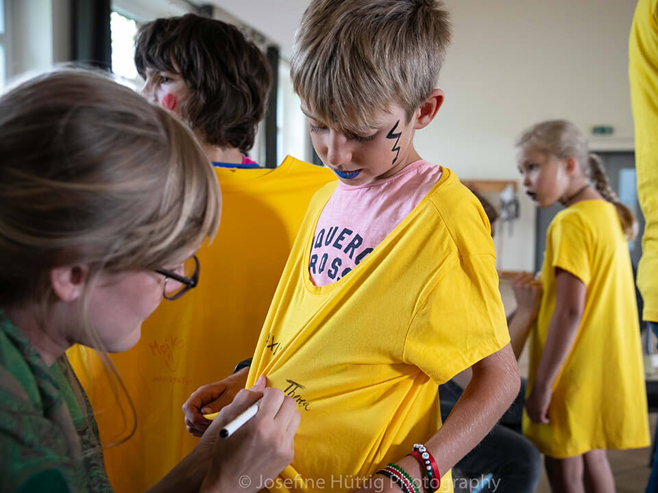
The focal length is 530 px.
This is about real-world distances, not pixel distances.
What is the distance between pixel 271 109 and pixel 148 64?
3589 mm

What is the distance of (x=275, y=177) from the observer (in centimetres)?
117

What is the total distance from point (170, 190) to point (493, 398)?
510 millimetres

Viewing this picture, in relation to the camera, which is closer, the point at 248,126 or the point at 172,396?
the point at 172,396

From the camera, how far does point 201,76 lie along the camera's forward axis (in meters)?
1.21

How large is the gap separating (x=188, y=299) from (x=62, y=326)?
448 millimetres

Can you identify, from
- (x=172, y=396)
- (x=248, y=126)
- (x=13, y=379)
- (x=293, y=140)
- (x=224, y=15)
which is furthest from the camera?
(x=293, y=140)

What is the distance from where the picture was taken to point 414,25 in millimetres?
766

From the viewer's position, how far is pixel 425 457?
0.72 metres

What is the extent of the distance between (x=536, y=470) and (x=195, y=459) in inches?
51.4

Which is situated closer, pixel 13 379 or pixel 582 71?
pixel 13 379

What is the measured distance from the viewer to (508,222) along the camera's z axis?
7949mm

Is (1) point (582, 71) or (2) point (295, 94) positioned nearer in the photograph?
(2) point (295, 94)

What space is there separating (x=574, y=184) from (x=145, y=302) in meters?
1.93

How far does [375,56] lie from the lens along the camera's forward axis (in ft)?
2.43

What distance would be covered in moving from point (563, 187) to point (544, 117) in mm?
5741

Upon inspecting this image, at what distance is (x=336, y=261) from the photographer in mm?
827

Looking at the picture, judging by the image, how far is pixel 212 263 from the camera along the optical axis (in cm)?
110

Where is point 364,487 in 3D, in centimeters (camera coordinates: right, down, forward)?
(5, 33, 73)

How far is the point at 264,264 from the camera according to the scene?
44.1 inches

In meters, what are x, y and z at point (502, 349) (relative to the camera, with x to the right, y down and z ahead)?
(0.24, 0.14, 0.74)

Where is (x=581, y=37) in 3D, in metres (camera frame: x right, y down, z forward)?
(2.93, -2.43, 6.18)

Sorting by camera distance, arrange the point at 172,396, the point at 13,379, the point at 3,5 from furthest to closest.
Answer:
the point at 3,5
the point at 172,396
the point at 13,379
